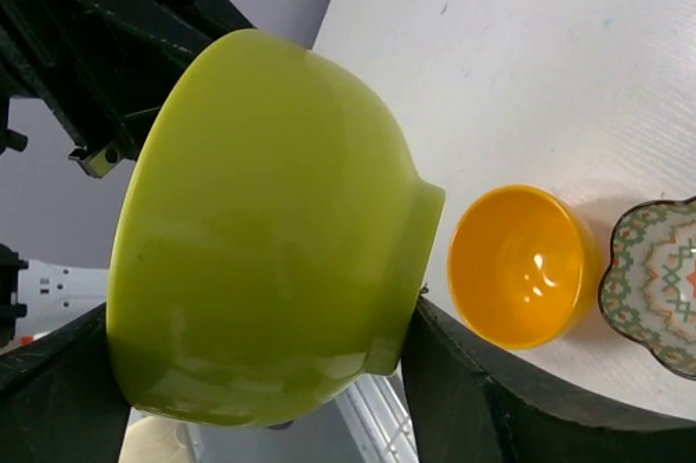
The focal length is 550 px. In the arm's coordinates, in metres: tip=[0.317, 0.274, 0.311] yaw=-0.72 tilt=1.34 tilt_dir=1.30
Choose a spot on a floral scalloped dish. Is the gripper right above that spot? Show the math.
Floral scalloped dish: at (662, 281)
Spot straight below the gripper: right of the image
Error right in the image ≈ -0.047 m
Error up in the image ≈ 0.026 m
Image right, in the arm's axes = (cos(yaw), sin(yaw)) = (cos(-0.72), sin(-0.72)) = (0.752, -0.659)
Image up, in the arm's axes = (-sin(yaw), cos(yaw)) = (0.659, 0.752)
Move = error right * image right + error up * image up = -0.047 * (0.752, -0.659) + 0.026 * (0.659, 0.752) = (-0.018, 0.051) m
New position = tip + move = (0.317, 0.274) + (-0.018, 0.051) = (0.299, 0.325) m
Distance to move = sqrt((-0.018)^2 + 0.051^2) = 0.054 m
Lined up (within 0.02 m)? 0.054 >= 0.02, so no
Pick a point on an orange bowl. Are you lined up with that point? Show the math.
Orange bowl: at (523, 256)
Spot straight below the gripper: right of the image
Error right in the image ≈ -0.135 m
Error up in the image ≈ 0.052 m
Image right, in the arm's axes = (cos(yaw), sin(yaw)) = (cos(-0.72), sin(-0.72)) = (0.752, -0.659)
Image up, in the arm's axes = (-sin(yaw), cos(yaw)) = (0.659, 0.752)
Move = error right * image right + error up * image up = -0.135 * (0.752, -0.659) + 0.052 * (0.659, 0.752) = (-0.067, 0.128) m
New position = tip + move = (0.317, 0.274) + (-0.067, 0.128) = (0.250, 0.402) m
Distance to move = sqrt((-0.067)^2 + 0.128^2) = 0.144 m
Lined up (within 0.02 m)? 0.144 >= 0.02, so no
